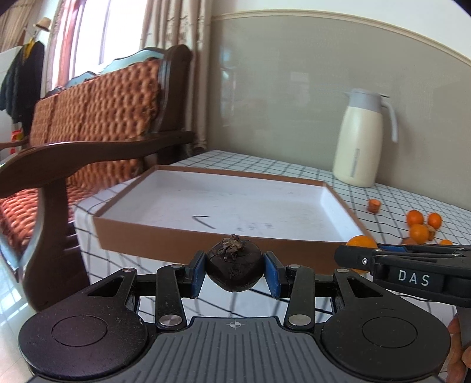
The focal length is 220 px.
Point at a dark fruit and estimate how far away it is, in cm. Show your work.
Location: (234, 262)
Edge pixels: (214, 245), (256, 282)
Size in the image = sqrt((256 - 214)^2 + (282 - 245)^2) = 56 px
Real size ≈ 3.5 cm
Depth = focal length * real size / size in the image = 220 * 3.5 / 56 = 13.8 cm
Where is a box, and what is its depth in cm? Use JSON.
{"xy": [174, 213], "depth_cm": 33.1}
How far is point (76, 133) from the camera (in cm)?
82.0
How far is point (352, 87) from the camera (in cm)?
56.2
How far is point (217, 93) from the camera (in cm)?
75.3
